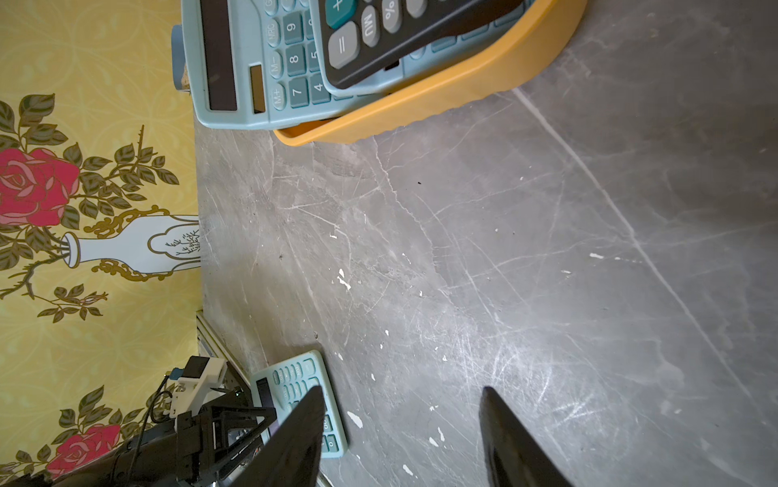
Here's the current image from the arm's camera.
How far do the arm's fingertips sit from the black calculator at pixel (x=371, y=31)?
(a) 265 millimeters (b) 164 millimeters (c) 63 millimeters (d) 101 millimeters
b
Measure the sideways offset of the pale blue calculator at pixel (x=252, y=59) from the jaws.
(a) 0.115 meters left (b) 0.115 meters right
a
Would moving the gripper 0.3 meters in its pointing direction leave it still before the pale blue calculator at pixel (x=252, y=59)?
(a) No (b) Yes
a
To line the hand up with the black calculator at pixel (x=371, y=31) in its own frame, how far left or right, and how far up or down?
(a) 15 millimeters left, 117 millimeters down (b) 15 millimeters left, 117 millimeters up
b
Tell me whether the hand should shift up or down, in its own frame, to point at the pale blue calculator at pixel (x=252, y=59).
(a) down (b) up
b
